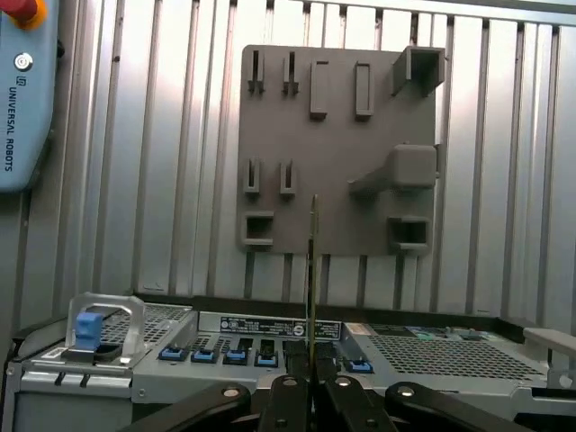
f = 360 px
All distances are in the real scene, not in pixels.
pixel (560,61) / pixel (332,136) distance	0.270 meters
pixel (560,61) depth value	0.390 meters
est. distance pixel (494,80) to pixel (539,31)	0.076 meters
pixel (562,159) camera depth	0.387 meters
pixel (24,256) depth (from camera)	0.365 meters
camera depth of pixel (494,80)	0.388 meters
